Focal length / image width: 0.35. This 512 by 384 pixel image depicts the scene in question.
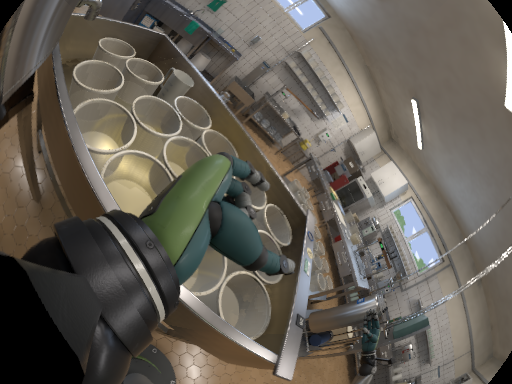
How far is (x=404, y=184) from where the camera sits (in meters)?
3.248

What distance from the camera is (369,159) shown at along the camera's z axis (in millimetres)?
4618

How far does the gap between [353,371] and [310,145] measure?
5.396m

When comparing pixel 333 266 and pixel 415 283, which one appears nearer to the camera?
pixel 415 283

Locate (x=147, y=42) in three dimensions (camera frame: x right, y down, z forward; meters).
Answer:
(-0.673, -0.927, 0.708)

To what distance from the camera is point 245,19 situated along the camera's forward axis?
231.5cm

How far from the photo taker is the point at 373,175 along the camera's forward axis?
3.985m

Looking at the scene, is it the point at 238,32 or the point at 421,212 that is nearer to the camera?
the point at 238,32

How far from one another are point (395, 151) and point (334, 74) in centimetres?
283.5

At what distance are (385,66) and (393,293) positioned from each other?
4.496 m

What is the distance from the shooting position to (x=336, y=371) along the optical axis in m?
1.693

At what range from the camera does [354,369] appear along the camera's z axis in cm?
208.4

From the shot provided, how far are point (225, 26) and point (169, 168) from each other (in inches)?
142.52

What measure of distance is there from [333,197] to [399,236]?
2.560 meters

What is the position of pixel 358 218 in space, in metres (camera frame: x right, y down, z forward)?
(2.615, 0.676, 4.095)

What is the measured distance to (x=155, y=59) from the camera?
2.731 feet

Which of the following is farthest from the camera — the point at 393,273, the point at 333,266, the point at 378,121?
the point at 378,121

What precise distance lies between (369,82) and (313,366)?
18.044ft

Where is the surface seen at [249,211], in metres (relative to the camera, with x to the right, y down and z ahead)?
(-0.006, 0.018, 0.168)

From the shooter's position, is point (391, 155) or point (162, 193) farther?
point (391, 155)

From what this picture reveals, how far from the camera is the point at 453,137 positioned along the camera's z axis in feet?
4.732

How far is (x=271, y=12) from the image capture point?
2.209 meters

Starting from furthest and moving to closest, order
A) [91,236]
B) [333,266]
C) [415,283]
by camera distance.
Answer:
[333,266] > [415,283] > [91,236]
